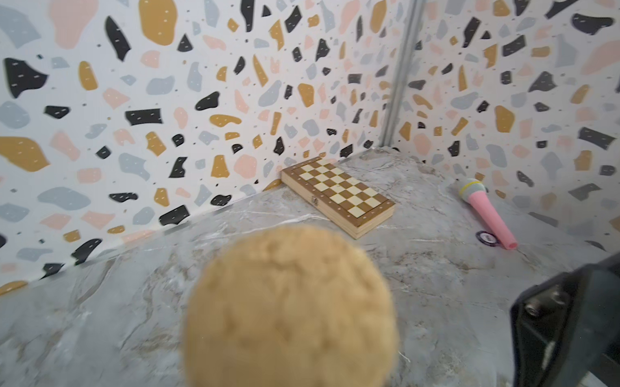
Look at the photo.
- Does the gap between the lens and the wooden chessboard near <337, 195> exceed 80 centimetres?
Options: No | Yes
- No
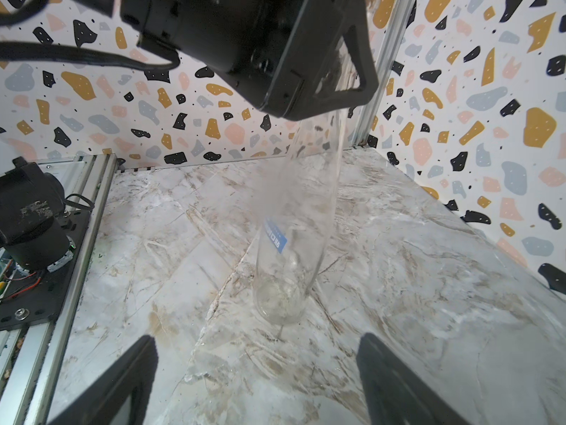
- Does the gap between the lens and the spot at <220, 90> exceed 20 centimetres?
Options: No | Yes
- Yes
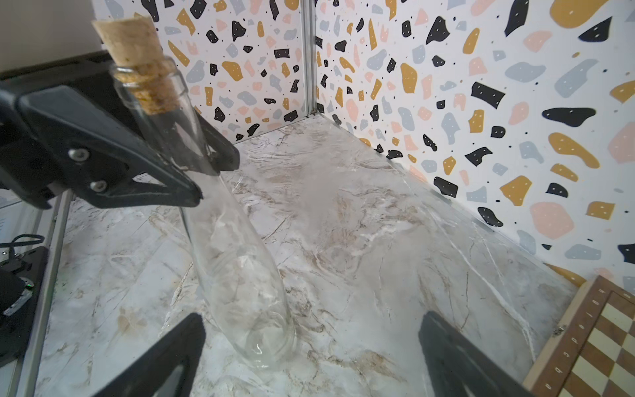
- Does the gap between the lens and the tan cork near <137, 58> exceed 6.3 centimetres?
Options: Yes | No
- Yes
